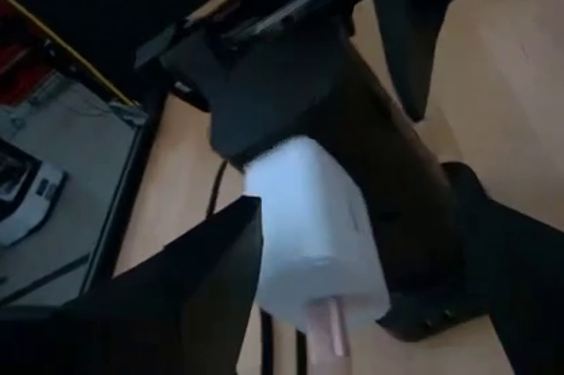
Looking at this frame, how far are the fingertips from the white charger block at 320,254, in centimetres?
About 1.4 centimetres
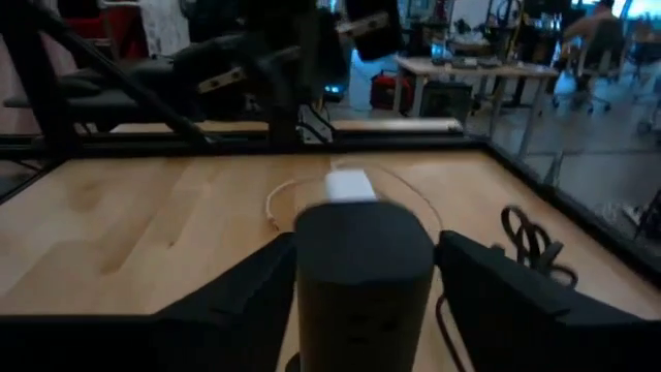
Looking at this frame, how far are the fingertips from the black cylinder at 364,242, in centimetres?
About 2.5 centimetres
